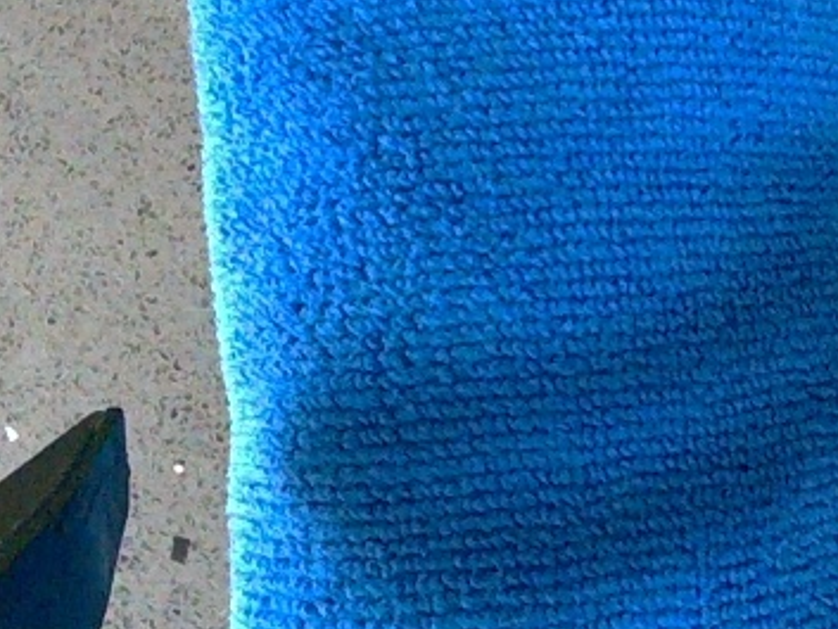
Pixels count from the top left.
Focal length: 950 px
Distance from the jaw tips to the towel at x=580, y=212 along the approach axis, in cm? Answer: 1.8 centimeters.
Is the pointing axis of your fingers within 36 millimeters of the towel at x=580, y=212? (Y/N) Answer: Y.
